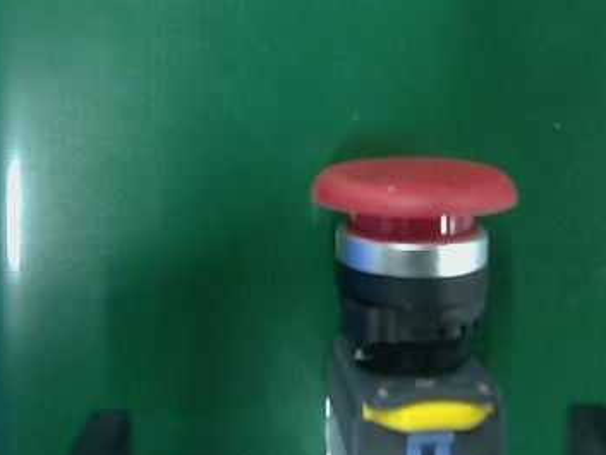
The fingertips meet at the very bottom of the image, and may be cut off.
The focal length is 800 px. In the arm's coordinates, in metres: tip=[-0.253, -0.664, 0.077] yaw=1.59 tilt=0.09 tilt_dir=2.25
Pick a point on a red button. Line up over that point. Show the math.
Red button: at (406, 198)
Spot straight below the gripper: (344, 436)
Error right in the image ≈ 0.012 m
Error up in the image ≈ 0.048 m
Image right, in the arm's axes = (cos(yaw), sin(yaw)) = (cos(1.59), sin(1.59)) = (-0.019, 1.000)
Image up, in the arm's axes = (-sin(yaw), cos(yaw)) = (-1.000, -0.019)
Move = error right × image right + error up × image up = 0.012 × (-0.019, 1.000) + 0.048 × (-1.000, -0.019) = (-0.048, 0.011) m
Target = tip + move = (-0.253, -0.664) + (-0.048, 0.011) = (-0.301, -0.653) m
Distance to move = √((-0.048)² + 0.011²) = 0.049 m
Lined up to begin with (within 0.02 m)? 0.049 ≥ 0.02, so no
